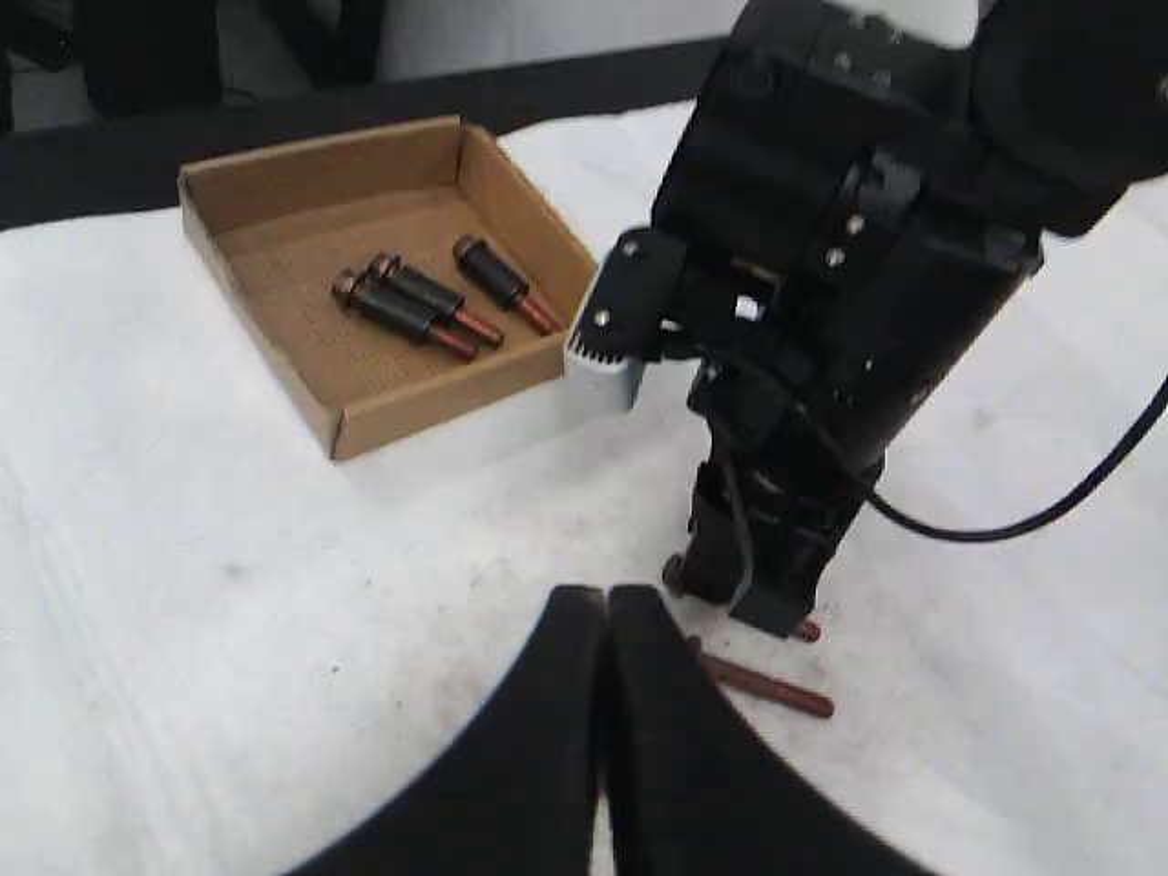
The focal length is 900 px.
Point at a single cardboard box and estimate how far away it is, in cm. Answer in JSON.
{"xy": [440, 411], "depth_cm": 40.6}
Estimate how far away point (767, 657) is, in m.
0.393
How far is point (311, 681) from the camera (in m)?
0.332
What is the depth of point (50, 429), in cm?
36.1
